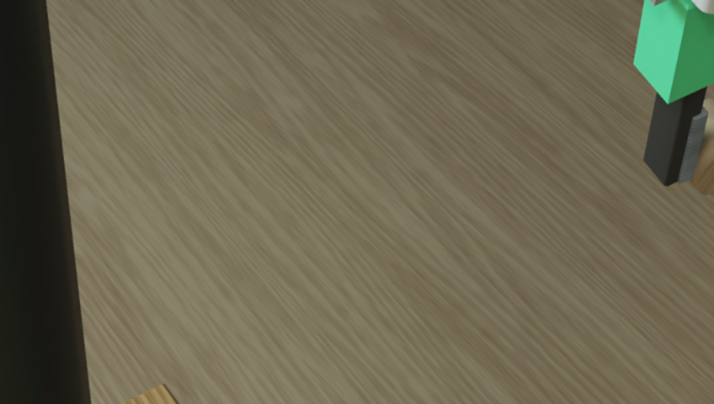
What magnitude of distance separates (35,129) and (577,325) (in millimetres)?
1629

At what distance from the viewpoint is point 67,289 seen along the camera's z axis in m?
0.338

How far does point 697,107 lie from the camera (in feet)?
1.897

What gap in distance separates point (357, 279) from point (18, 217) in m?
1.636

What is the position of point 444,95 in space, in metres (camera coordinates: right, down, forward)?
(0.133, -0.161, 2.233)

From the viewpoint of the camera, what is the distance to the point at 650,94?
224.1cm

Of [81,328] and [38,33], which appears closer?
[38,33]

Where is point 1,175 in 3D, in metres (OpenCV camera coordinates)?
(-0.072, -0.005, 0.301)

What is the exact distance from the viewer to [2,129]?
0.968 ft

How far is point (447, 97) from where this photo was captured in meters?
2.230

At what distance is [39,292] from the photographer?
12.88 inches

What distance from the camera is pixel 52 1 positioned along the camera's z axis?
2403 millimetres

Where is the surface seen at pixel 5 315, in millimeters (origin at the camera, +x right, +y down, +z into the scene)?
(-77, 25, 324)

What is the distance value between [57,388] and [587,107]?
6.305 feet

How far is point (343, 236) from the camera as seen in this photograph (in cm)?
200.2

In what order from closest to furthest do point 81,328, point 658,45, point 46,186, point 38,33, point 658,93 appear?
point 38,33 < point 46,186 < point 81,328 < point 658,45 < point 658,93

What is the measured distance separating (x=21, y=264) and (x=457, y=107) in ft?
6.275

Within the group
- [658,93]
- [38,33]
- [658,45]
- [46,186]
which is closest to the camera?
[38,33]

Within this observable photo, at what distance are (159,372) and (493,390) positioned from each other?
0.410m

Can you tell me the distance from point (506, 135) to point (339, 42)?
0.333 meters

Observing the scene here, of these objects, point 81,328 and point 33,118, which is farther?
point 81,328

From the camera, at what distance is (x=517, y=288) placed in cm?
193.3

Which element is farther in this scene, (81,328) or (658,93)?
(658,93)
